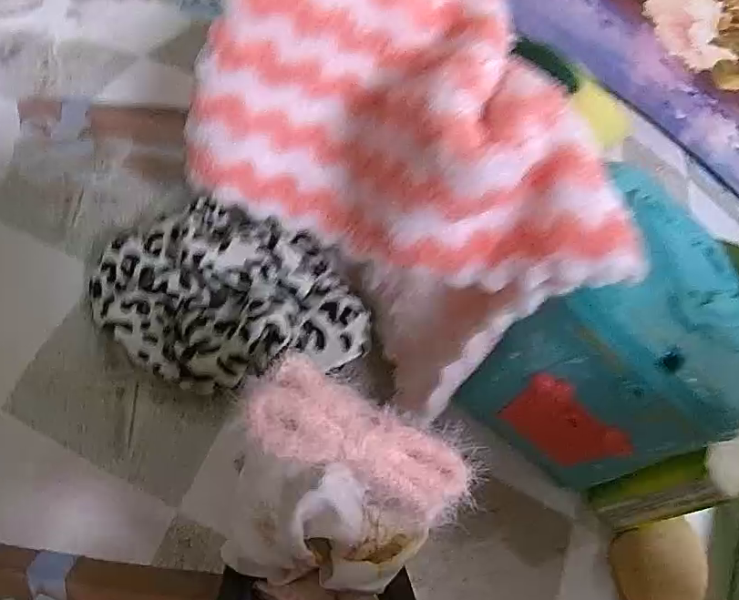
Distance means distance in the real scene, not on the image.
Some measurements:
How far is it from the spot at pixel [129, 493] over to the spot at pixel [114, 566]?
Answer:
23 mm
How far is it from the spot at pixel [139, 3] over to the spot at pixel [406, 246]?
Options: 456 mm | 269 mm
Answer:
269 mm
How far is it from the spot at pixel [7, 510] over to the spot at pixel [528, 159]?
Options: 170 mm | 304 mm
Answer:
170 mm
